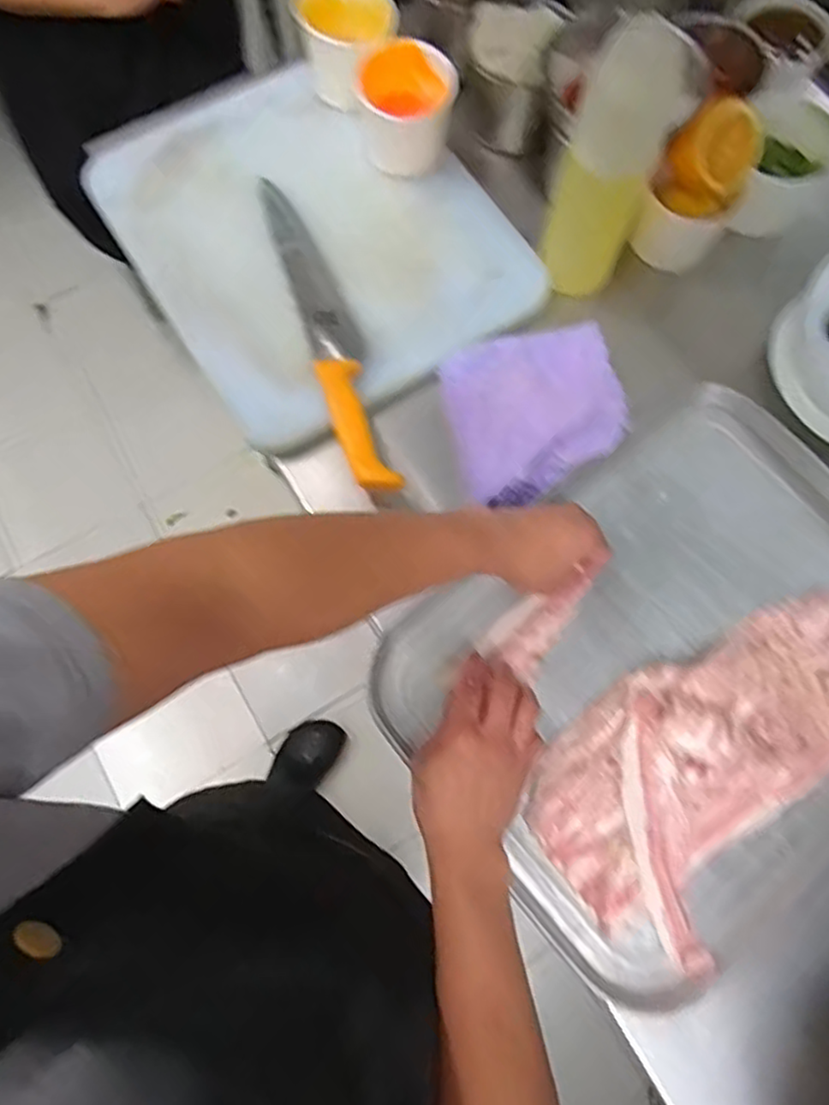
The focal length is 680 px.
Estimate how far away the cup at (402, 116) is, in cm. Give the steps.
Edge pixels: (405, 37), (405, 178)
True size across the view ≈ 13.8 cm
Apparent size = 178 - 37 = 141 px
Depth = focal length · true size / apparent size = 680 · 13.8 / 141 = 66.6 cm
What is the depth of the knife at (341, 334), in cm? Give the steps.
Edge pixels: (273, 184), (373, 492)
True size across the view ≈ 30.0 cm
Apparent size = √((373 - 273)² + (492 - 184)²) = 324 px
Depth = focal length · true size / apparent size = 680 · 30.0 / 324 = 63.0 cm
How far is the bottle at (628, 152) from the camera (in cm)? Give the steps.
Edge pixels: (679, 28), (551, 286)
True size across the view ≈ 24.0 cm
Apparent size = √((679 - 551)² + (286 - 28)²) = 288 px
Depth = focal length · true size / apparent size = 680 · 24.0 / 288 = 56.7 cm
